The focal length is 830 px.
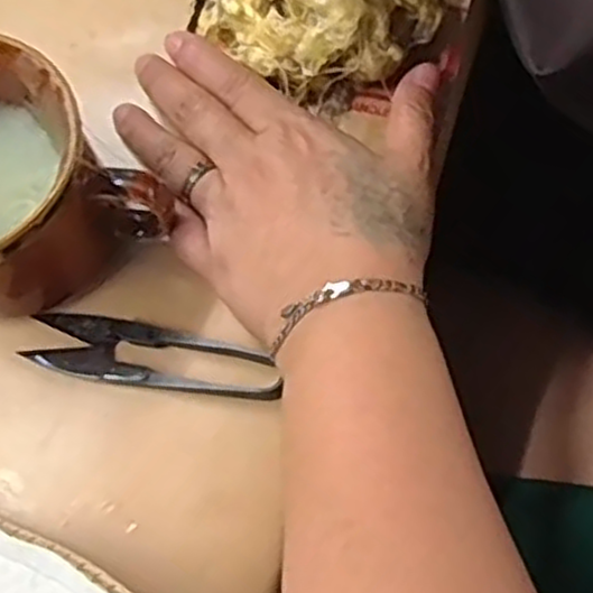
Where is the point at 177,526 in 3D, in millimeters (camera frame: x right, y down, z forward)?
(-41, 81, 298)

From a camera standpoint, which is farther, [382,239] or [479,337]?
[479,337]

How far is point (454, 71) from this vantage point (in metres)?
0.35

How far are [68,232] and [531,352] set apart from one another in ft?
0.92

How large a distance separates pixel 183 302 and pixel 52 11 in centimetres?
15.3

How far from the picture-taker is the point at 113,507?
0.983 feet

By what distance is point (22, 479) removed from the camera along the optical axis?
1.010ft

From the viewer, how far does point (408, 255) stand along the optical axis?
0.934 feet

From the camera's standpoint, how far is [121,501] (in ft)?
0.99

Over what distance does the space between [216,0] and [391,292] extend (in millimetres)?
150

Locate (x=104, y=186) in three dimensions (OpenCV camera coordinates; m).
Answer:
(-0.064, -0.037, 0.295)

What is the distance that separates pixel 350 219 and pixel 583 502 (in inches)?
7.28

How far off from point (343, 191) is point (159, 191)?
64mm

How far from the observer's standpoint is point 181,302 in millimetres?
320

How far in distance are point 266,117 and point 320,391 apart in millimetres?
118

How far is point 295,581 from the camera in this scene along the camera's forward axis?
0.22m

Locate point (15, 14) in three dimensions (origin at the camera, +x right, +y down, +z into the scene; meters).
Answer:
(-0.120, -0.122, 0.380)

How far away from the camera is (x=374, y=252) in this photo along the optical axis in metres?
0.28

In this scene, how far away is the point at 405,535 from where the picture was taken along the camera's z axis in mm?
212
